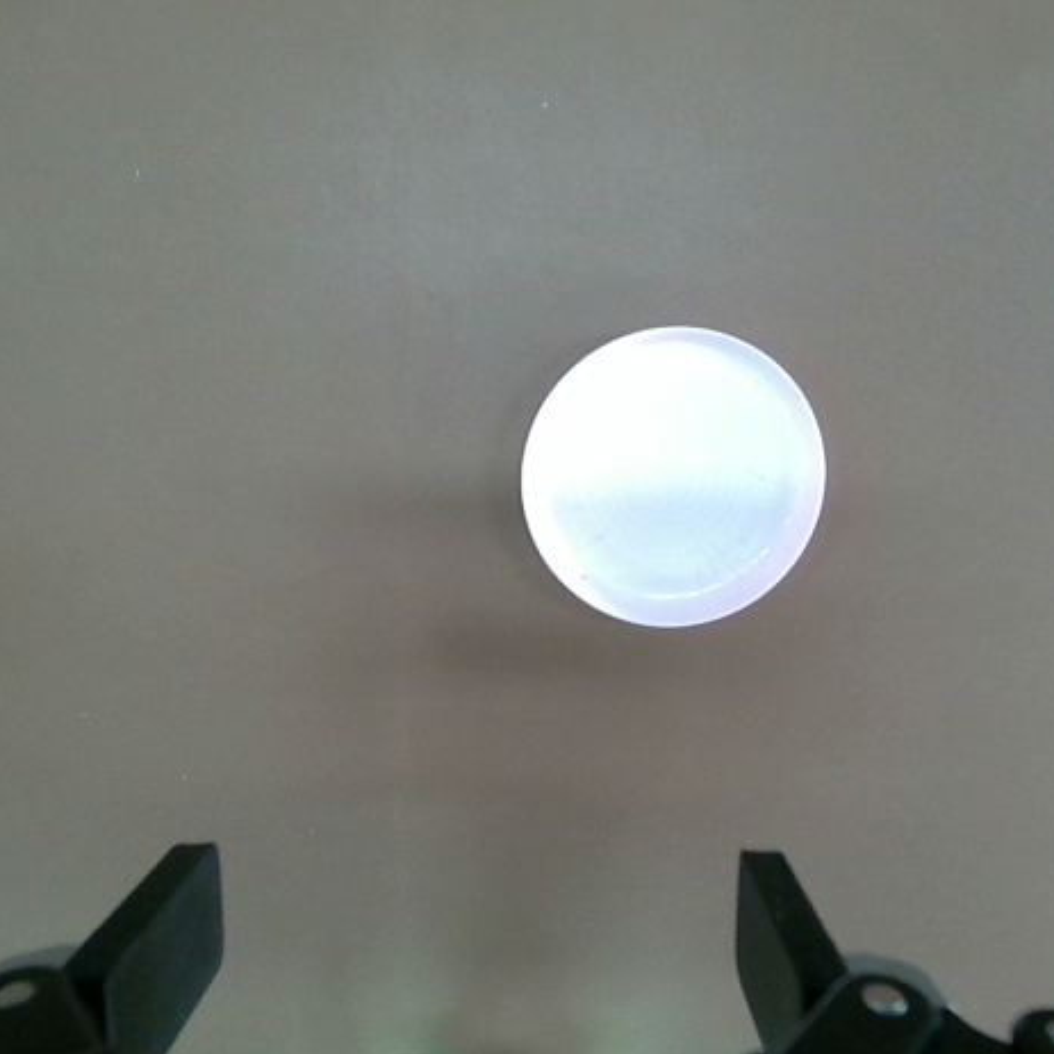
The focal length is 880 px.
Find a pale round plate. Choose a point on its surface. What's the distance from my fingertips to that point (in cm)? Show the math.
Where the fingertips would meet: pixel (486, 871), depth ≈ 16.4 cm
Pale round plate: pixel (672, 472), depth ≈ 55.3 cm
Ahead = object depth - fingertip depth = 55.3 - 16.4 = 38.9 cm
Right of the fingertips ≈ 9.1 cm
Down from the fingertips ≈ -10.9 cm
Distance = √(ahead² + right² + down²) = √(38.9² + 9.1² + (-10.9)²) = 41.4 cm
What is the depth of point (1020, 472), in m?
0.553
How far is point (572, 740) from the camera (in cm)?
59.8
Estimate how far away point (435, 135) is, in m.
0.510
